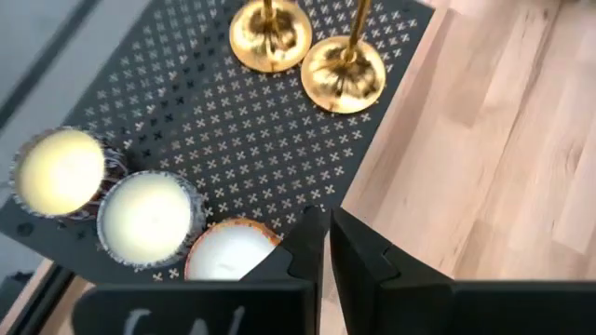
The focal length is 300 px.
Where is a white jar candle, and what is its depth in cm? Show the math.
Pixel: (152, 214)
Edge pixels: (98, 219), (204, 219)
Size in pixels = 204 − 98 = 106 px
Actual size ≈ 6.4 cm
Depth = focal length × actual size ÷ size in pixels = 300 × 6.4 ÷ 106 = 18.1 cm
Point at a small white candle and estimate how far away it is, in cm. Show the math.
Pixel: (59, 173)
Edge pixels: (25, 202), (97, 142)
Size in pixels = √((97 − 25)² + (202 − 142)²) = 94 px
Actual size ≈ 5.6 cm
Depth = focal length × actual size ÷ size in pixels = 300 × 5.6 ÷ 94 = 17.9 cm
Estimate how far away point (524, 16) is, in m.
0.423
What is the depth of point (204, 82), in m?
0.241
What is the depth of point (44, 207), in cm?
18.5
